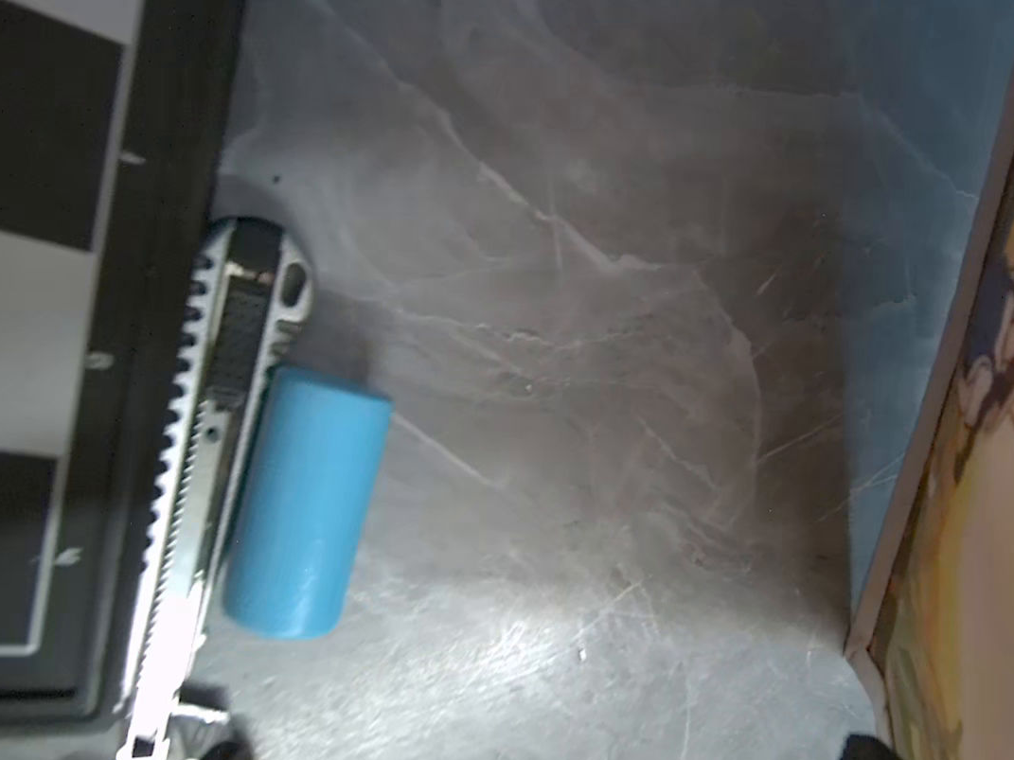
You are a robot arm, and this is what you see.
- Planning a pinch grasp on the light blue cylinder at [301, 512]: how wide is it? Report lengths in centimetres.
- Approx. 3 cm.
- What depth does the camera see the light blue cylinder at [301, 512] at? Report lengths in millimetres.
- Approx. 150 mm.
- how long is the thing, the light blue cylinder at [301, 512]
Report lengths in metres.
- Approx. 0.06 m.
